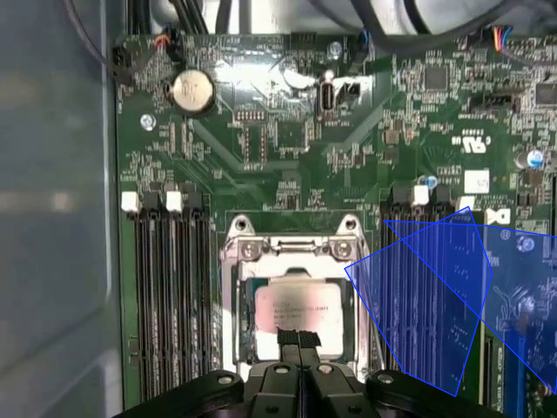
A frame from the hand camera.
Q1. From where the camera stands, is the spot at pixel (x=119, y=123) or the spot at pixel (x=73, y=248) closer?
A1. The spot at pixel (x=73, y=248)

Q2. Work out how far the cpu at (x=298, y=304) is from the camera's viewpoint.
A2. 17.2 centimetres

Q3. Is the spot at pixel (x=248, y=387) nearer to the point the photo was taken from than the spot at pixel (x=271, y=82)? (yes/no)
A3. Yes

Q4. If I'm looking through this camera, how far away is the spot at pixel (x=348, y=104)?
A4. 17.7 centimetres

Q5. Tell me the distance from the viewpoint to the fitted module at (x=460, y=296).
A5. 16.3 centimetres

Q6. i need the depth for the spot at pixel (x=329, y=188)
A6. 17.8 centimetres

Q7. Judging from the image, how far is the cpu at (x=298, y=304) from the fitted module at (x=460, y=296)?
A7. 7.8 centimetres

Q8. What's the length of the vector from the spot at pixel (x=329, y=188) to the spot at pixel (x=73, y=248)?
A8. 12.0 centimetres

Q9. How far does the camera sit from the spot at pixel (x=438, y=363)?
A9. 18.1 centimetres

